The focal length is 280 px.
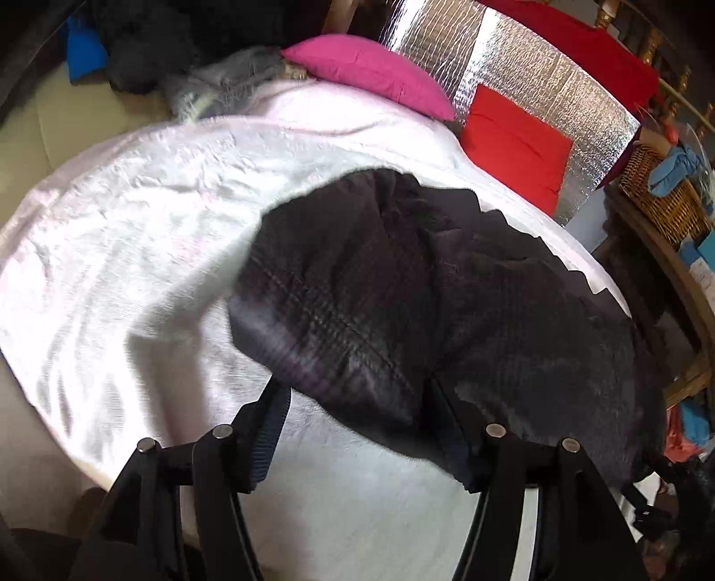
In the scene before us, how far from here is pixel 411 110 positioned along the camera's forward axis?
48.3cm

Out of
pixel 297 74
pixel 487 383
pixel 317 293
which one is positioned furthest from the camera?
pixel 297 74

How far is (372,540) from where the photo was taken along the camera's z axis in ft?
0.37

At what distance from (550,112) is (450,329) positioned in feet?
3.44

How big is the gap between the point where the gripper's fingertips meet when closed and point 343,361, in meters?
0.04

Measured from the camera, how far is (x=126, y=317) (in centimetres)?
14.2

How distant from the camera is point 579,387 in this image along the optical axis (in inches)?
5.53

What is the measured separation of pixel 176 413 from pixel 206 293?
0.08 meters

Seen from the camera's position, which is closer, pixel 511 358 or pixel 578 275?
pixel 511 358

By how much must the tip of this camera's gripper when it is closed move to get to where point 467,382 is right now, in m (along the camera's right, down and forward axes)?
(0.059, 0.005, 0.002)

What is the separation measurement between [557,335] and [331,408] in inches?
6.70

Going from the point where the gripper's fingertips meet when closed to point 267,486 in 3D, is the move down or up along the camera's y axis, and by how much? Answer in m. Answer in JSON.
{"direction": "down", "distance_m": 0.061}

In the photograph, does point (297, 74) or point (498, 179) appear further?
point (498, 179)

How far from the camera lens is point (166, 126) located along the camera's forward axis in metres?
0.33

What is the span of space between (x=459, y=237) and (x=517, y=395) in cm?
13.1

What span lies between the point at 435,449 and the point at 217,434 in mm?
81

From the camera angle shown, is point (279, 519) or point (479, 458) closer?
point (479, 458)

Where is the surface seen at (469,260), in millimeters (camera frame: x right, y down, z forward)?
(81, -33, 183)

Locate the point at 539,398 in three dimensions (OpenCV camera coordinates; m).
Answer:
(0.112, 0.057, 0.133)

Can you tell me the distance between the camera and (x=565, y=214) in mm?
829

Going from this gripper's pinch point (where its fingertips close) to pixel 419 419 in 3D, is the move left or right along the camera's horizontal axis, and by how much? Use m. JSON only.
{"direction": "right", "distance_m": 0.024}

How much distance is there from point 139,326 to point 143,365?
2.5cm

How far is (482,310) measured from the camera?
0.512 feet

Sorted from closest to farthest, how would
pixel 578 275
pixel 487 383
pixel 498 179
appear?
pixel 487 383 < pixel 578 275 < pixel 498 179

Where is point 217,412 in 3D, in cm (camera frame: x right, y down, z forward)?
(-7.8, 6.0, 13.2)

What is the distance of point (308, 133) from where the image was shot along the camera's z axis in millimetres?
428

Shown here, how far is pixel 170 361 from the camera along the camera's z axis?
0.14 m
